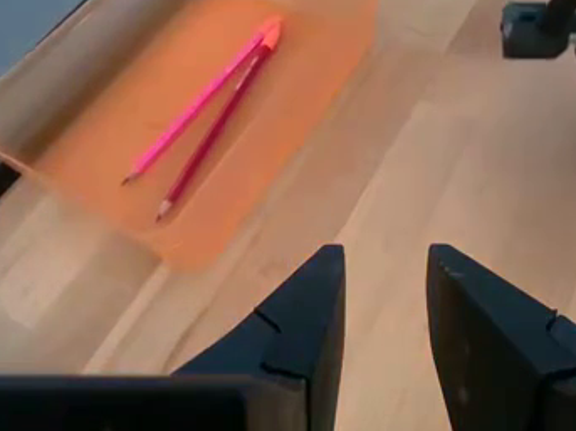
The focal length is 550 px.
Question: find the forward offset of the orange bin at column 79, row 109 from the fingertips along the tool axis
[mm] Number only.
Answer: 326

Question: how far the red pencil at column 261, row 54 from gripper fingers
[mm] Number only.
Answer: 356

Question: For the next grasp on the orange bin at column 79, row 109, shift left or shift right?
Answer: left

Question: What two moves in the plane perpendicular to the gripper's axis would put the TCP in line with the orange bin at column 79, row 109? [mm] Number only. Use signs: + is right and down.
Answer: [-214, 35]

